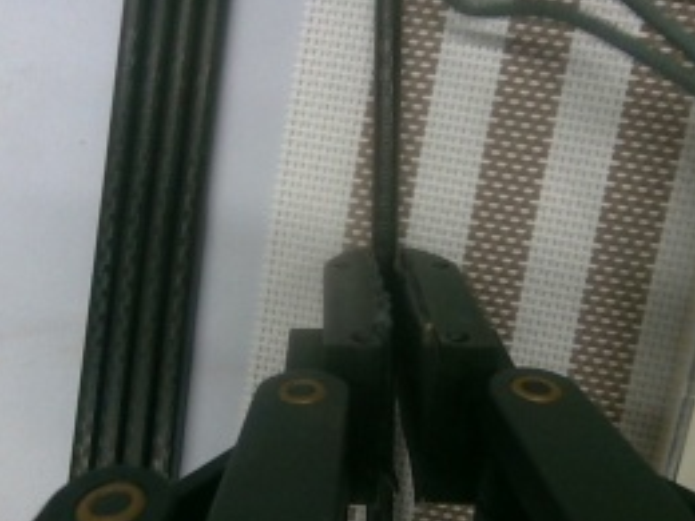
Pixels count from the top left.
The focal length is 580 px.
Behind the surface at (490,388), at a greater camera distance, sits the surface at (129,268), by 1.6 in.
The single black chopstick at (386,97) appears at a camera distance of 4.2 in.
The 3D distance between the surface at (129,268) and the single black chopstick at (386,97) comes to 2.3 in.
Measured from the camera, the surface at (231,423) is 4.5 in away.
The surface at (239,121) appears at a camera distance of 4.3 in.
The surface at (4,281) is at a depth of 4.6 in.
